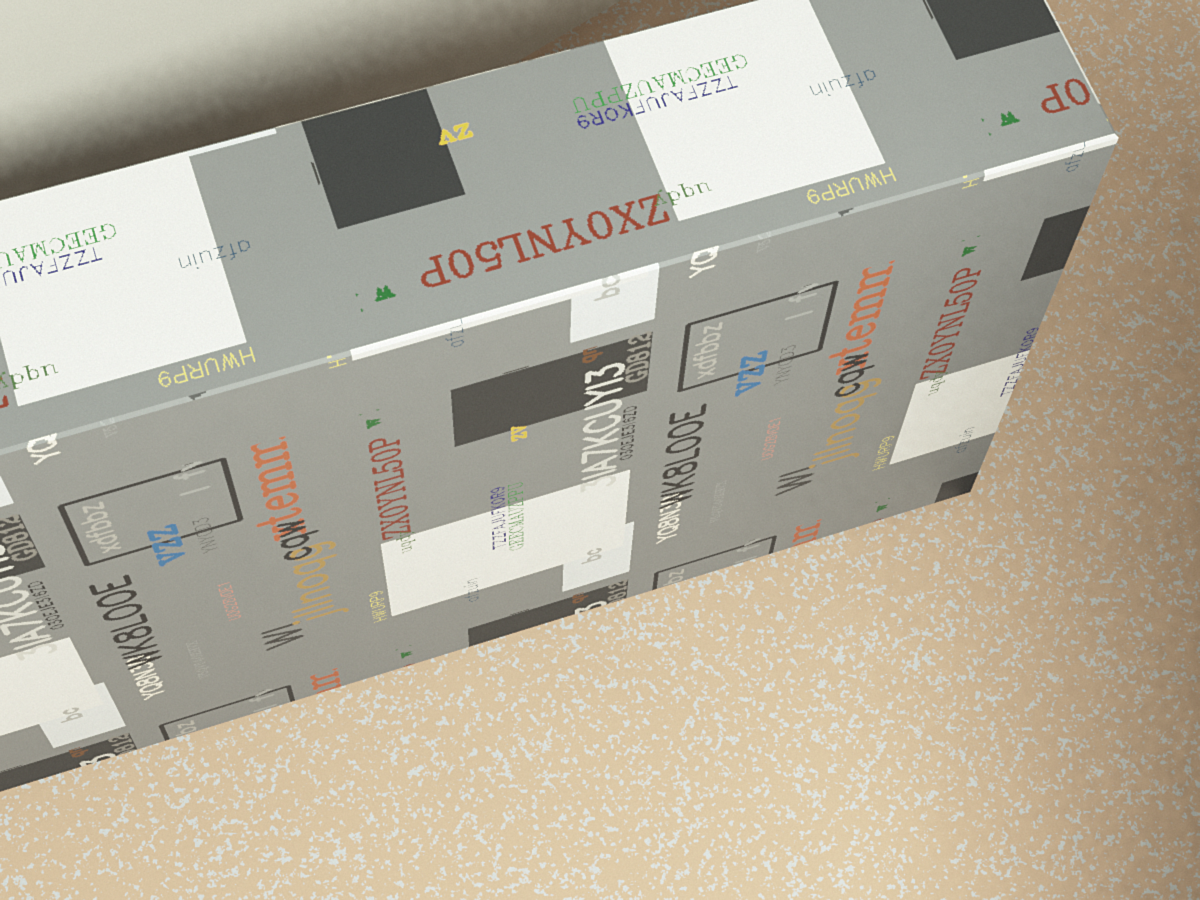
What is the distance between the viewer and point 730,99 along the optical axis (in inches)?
18.21

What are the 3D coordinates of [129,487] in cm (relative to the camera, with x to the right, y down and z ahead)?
(-9.5, 0.8, 45.2)

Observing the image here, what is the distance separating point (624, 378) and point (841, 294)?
0.050 metres

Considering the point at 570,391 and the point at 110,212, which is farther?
the point at 570,391

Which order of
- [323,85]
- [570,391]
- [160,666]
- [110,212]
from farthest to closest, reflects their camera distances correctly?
[323,85], [160,666], [570,391], [110,212]

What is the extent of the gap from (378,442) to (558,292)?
57 millimetres

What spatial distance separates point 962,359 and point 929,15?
0.096m

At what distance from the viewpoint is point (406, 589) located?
0.546 metres

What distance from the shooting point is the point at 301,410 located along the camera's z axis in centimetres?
44.7

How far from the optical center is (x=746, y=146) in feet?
1.501

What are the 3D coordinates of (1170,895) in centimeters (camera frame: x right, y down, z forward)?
(14.6, 11.4, 57.0)

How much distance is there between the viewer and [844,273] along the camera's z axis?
0.475 meters

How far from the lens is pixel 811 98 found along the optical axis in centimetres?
46.3

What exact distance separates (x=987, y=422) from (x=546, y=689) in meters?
0.135

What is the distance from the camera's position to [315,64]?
2.008ft

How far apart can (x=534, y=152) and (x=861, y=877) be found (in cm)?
22.1

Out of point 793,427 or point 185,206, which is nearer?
point 185,206

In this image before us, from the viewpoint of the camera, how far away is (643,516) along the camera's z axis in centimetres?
55.5

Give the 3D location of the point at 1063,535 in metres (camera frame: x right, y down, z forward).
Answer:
(0.128, 0.024, 0.614)

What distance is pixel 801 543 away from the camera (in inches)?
23.99

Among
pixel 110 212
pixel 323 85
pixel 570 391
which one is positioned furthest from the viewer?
pixel 323 85

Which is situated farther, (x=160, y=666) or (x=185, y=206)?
(x=160, y=666)

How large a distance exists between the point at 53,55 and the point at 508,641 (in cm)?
19.1
